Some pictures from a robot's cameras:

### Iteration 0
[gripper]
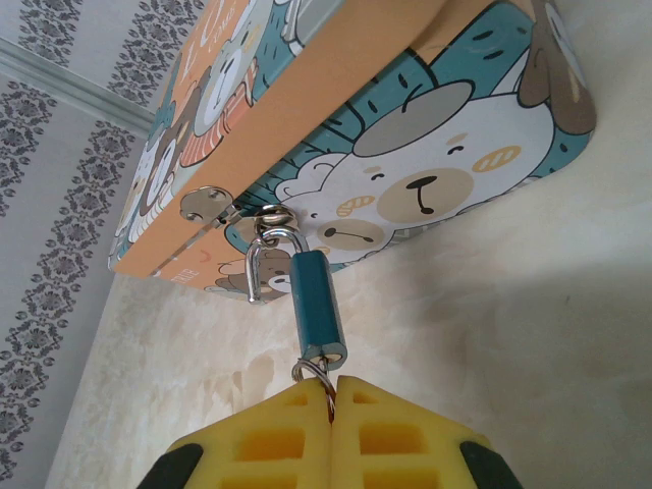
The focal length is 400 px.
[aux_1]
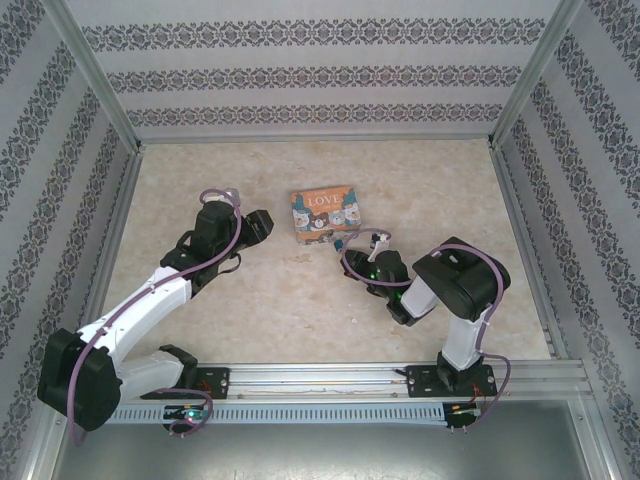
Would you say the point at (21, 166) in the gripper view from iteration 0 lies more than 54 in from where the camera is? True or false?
false

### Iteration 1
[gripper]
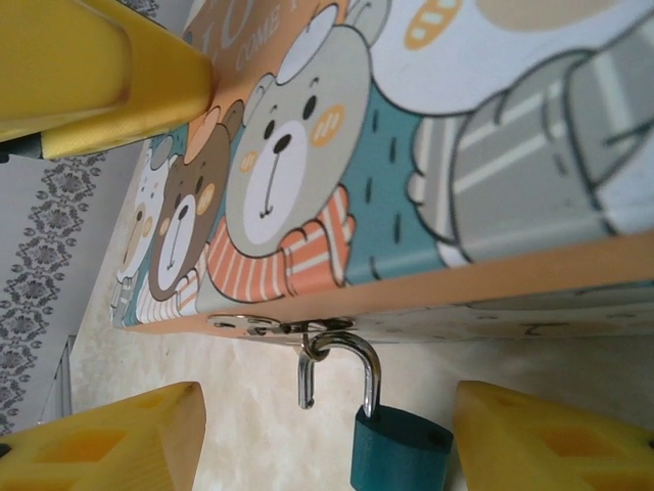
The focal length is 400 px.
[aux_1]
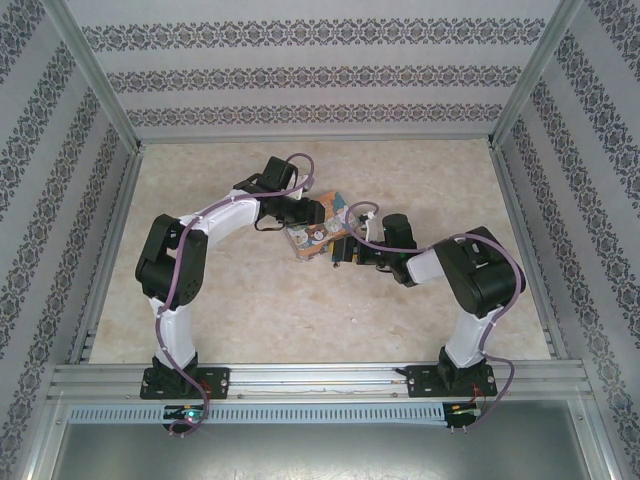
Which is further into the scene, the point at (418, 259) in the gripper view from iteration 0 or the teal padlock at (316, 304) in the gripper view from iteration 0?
the point at (418, 259) in the gripper view from iteration 0
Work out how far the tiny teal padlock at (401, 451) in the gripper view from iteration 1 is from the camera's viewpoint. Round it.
~4 in
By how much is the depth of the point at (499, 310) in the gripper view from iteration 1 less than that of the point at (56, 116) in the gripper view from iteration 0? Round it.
25 in
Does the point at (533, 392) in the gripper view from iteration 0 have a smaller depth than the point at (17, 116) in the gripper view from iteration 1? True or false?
false
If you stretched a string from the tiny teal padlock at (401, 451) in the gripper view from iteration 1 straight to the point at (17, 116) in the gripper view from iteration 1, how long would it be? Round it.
~4 in
